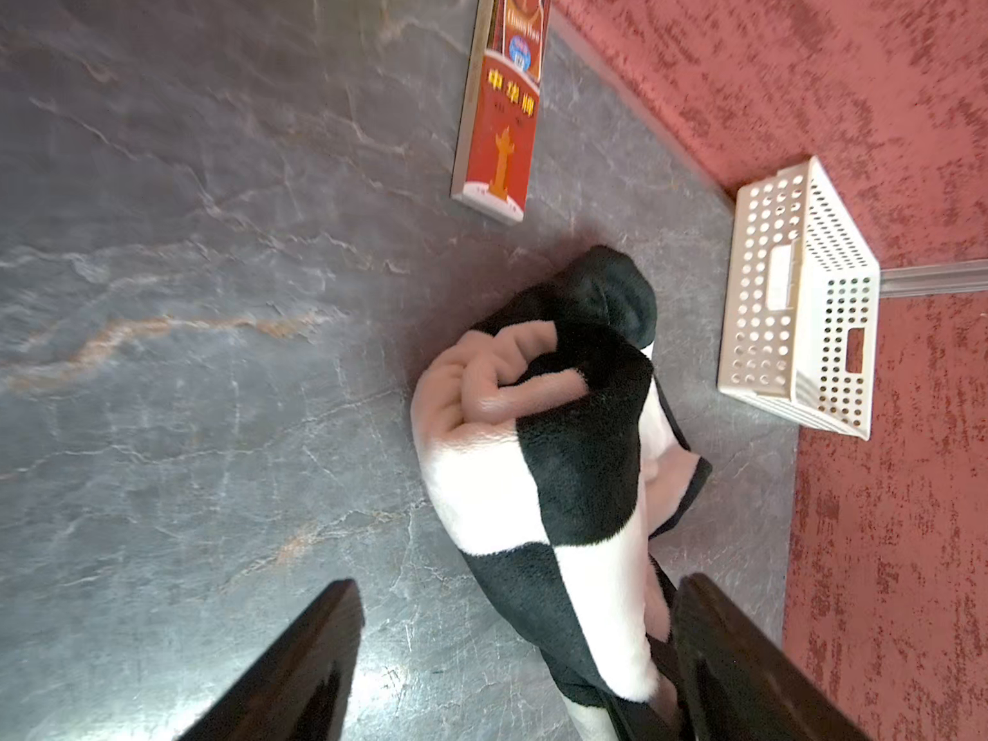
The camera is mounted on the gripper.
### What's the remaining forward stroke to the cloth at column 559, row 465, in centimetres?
8.0 cm

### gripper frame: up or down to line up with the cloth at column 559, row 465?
down

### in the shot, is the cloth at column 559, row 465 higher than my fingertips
yes

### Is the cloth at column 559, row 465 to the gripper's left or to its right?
right

